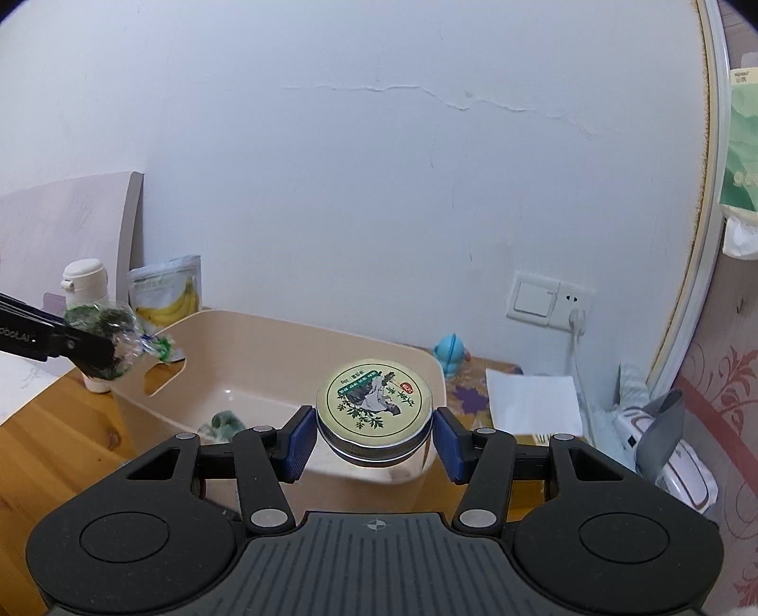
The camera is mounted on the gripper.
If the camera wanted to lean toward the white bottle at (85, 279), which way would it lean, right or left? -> left
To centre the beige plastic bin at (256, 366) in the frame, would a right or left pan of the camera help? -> left
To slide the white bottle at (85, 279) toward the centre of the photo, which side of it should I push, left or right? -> left
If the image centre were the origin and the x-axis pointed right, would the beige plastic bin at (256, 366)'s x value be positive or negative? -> negative
